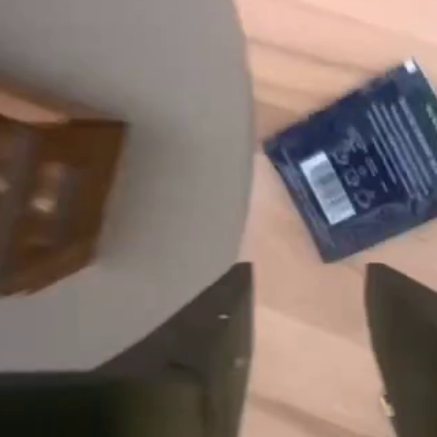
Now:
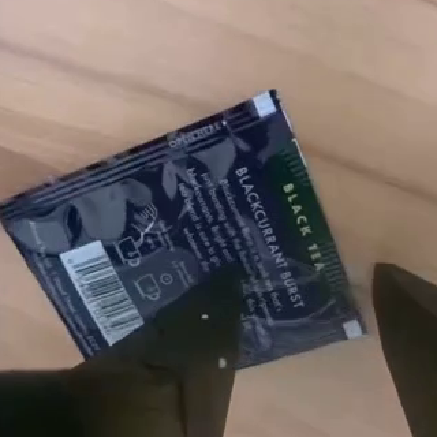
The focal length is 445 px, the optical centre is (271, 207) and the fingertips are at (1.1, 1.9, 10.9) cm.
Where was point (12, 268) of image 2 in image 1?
[268, 175]
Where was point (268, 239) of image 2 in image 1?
[420, 140]
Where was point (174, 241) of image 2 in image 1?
[367, 147]
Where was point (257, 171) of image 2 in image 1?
[411, 101]
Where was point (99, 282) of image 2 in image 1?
[324, 176]
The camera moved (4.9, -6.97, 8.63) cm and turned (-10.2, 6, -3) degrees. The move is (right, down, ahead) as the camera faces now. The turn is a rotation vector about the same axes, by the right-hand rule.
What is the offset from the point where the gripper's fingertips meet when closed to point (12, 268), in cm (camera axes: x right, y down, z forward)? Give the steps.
Same point in image 1: (268, 175)
Lens distortion: small
With the camera's turn undone = (268, 175) rotated by (10.2, -6, 3) degrees = (224, 92)
Shift in x = 224 − 12 = 212 px
Pixels from centre = 224 − 271 = -47 px
Depth = (focal length × move right − pixels from centre × move ahead) / shift = (445 × 4.9 − (-47) × 8.63) / 212 = (2180.5 − (-405.61)) / 212 = 2586.11 / 212 = 12.2 cm
Right of the camera = (x − centre x) × depth / focal length = (12 − 271) × 12.2 / 445 = -7.1 cm
Down from the camera = (y − centre y) × depth / focal length = (268 − 207) × 12.2 / 445 = 1.7 cm
From the fingertips = (right, down, depth) − fingertips = (-7.1, 1.7, 12.2) − (1.1, 1.9, 10.9) = (-8.2, -0.2, 1.3) cm
If I closed now, would that point be between the fingertips? no
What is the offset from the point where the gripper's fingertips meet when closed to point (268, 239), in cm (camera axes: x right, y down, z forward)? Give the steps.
Same point in image 1: (420, 140)
Lens distortion: small
With the camera's turn undone = (420, 140) rotated by (10.2, -6, 3) degrees = (380, 66)
Shift in y = 66 − 239 = -173 px
Pixels from centre = 66 − 207 = -141 px
Depth = (focal length × move down − pixels from centre × move ahead) / shift = (445 × (-6.97) − (-141) × 8.63) / (-173) = (-3101.65 − (-1216.83)) / (-173) = -1884.82 / (-173) = 10.9 cm
Right of the camera = (x − centre x) × depth / focal length = (268 − 271) × 10.9 / 445 = -0.1 cm
Down from the camera = (y − centre y) × depth / focal length = (239 − 207) × 10.9 / 445 = 0.8 cm
From the fingertips = (right, down, depth) − fingertips = (-0.1, 0.8, 10.9) − (1.1, 1.9, 10.9) = (-1.2, -1.1, 0.0) cm
If I closed now, would that point be between the fingertips? yes
